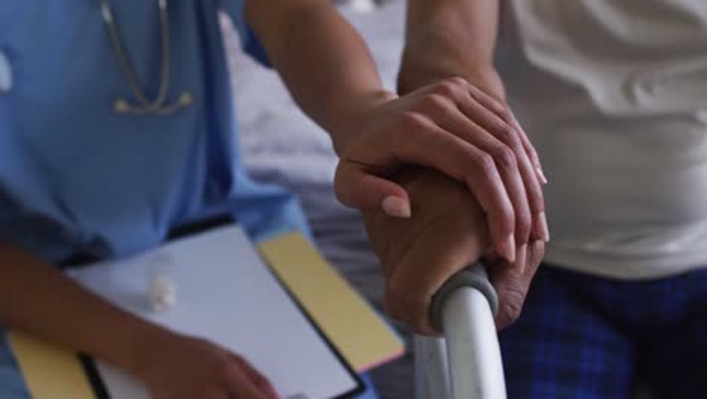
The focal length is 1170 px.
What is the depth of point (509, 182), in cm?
64.9
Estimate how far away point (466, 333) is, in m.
0.599
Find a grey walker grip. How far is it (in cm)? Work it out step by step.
Pixel: (464, 281)
Endpoints: (429, 310), (487, 277)
Size in pixels = √((487 - 429)² + (310 - 277)²) = 67 px
Physical size ≈ 3.6 cm
Depth = focal length × physical size / size in pixels = 1170 × 3.6 / 67 = 62.9 cm
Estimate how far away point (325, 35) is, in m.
0.882
